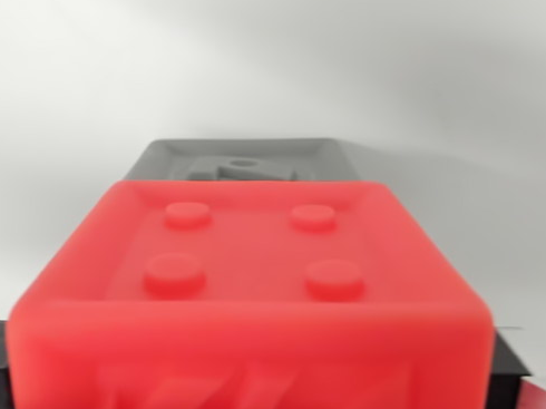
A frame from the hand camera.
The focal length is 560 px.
Say the depth of the point at [25, 79].
1: 74 mm 2: 158 mm 3: 335 mm
2
So how far is the point at [25, 79] from the point at [530, 54]?
1: 83 mm 2: 49 mm 3: 142 mm
3
Guess how far the point at [530, 54] is from the lens.
1: 159 mm 2: 298 mm 3: 556 mm 4: 1040 mm
1
Determine the distance from the point at [188, 285] to the point at [444, 350].
1: 77 mm 2: 51 mm 3: 34 mm
3
Camera distance of the point at [51, 41]?
1: 155 mm 2: 78 mm
1
How far off is the point at [188, 285] from whoever took this picture?
1: 75 mm 2: 164 mm 3: 34 mm
1
Which is the closer of the two, the point at [242, 151] or the point at [272, 265]?
1: the point at [272, 265] 2: the point at [242, 151]
1
Tell me the distance from the viewpoint to the point at [444, 350].
1: 46 mm 2: 73 mm
2
